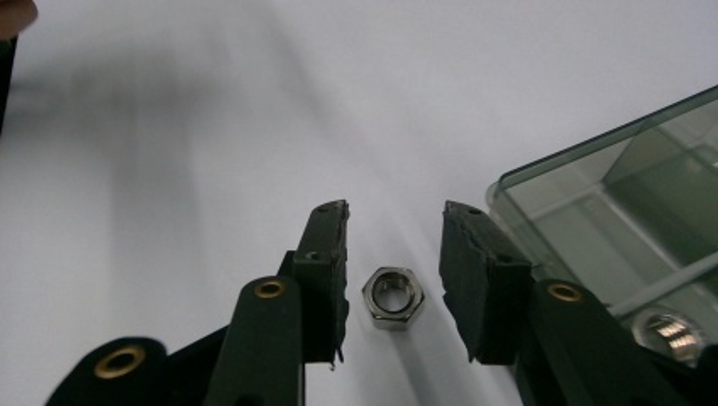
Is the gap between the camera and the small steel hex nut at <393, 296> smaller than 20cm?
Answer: yep
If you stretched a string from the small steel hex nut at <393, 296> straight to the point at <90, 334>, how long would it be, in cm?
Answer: The segment joining the small steel hex nut at <393, 296> and the point at <90, 334> has a length of 12.7cm.
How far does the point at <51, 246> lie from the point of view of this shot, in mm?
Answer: From where the picture was taken, the point at <51, 246> is about 179mm away.
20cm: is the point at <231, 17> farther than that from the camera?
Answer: yep
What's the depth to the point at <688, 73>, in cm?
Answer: The estimated depth of the point at <688, 73> from the camera is 19.5cm.
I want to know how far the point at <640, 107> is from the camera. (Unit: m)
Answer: The range from the camera to the point at <640, 107> is 0.186m.
